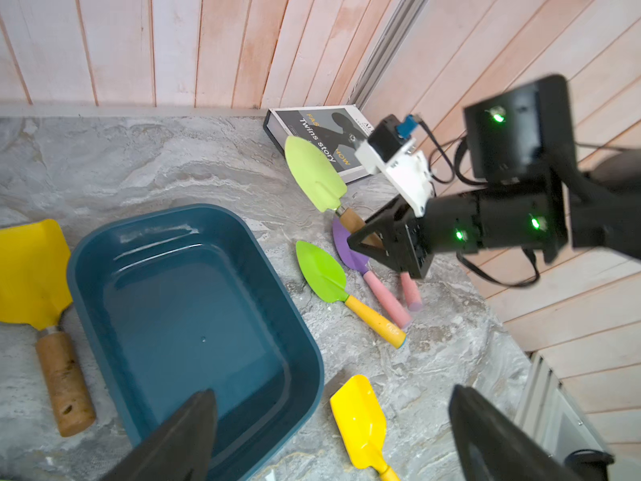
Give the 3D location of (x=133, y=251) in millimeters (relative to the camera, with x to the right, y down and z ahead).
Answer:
(-202, 12, 303)

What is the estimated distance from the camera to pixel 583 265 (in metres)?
0.50

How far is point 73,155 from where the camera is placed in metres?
0.35

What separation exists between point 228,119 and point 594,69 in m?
0.63

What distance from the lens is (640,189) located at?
0.16 meters

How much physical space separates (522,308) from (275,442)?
61.2 centimetres

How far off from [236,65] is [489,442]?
1.897 feet

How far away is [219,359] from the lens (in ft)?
0.98

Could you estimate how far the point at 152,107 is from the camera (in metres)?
0.46

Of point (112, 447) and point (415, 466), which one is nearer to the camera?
point (112, 447)

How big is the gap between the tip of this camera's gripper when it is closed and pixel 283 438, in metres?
0.19

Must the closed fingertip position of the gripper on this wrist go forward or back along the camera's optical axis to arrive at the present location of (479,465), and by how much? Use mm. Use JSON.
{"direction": "back", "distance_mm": 18}

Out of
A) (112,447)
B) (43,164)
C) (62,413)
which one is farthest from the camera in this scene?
(43,164)

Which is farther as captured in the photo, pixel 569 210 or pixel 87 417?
pixel 87 417

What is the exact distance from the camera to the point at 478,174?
22.3 centimetres

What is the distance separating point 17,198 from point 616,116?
0.83m

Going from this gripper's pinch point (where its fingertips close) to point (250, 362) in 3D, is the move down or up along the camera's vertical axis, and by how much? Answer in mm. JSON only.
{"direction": "down", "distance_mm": 79}

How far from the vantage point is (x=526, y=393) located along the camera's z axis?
491 mm

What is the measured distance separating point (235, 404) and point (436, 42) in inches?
28.60

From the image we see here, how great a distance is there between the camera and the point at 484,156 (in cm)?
21.2

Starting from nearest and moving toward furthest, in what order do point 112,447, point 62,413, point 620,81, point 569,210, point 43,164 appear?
1. point 569,210
2. point 62,413
3. point 112,447
4. point 43,164
5. point 620,81

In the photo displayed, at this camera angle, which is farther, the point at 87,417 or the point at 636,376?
the point at 636,376

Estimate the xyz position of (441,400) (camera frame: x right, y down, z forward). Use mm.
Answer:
(189, 232, 403)

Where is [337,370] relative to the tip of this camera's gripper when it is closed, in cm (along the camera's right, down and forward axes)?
(1.8, 11.0, 26.1)

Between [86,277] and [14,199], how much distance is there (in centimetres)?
13.6

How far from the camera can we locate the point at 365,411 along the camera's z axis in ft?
1.08

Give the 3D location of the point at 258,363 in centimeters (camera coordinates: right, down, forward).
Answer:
(-7.1, 13.4, 31.4)
